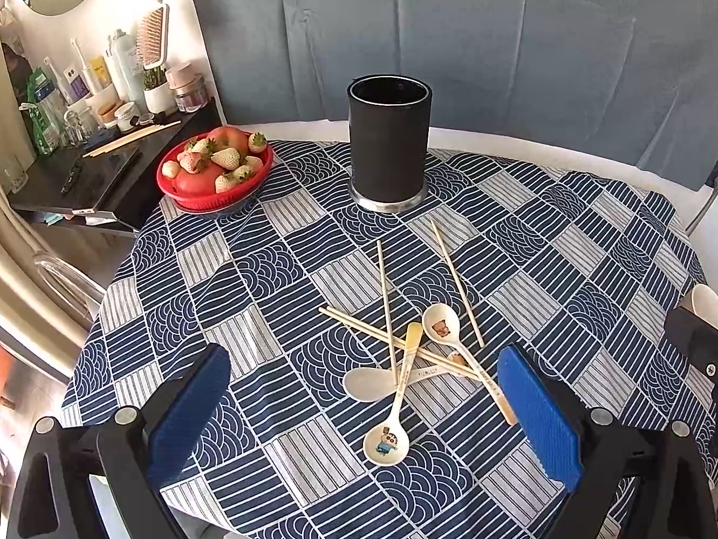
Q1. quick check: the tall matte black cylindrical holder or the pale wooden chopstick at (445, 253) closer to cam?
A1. the tall matte black cylindrical holder

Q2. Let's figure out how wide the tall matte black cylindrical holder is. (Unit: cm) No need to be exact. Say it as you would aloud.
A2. ten centimetres

